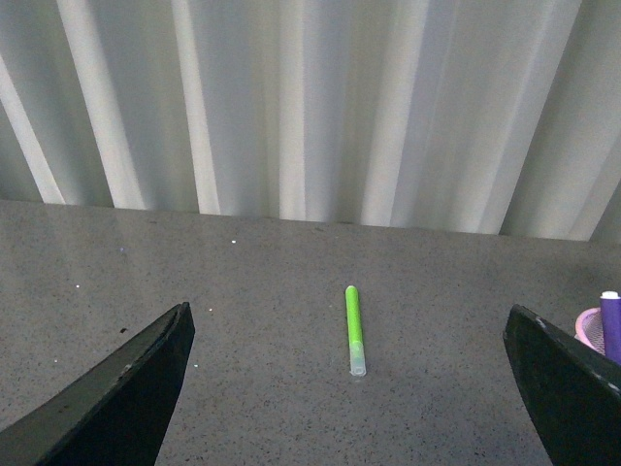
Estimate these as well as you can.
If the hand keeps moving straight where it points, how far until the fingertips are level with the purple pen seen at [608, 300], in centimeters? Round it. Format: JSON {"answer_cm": 20}
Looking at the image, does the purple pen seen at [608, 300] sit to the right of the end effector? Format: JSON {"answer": true}
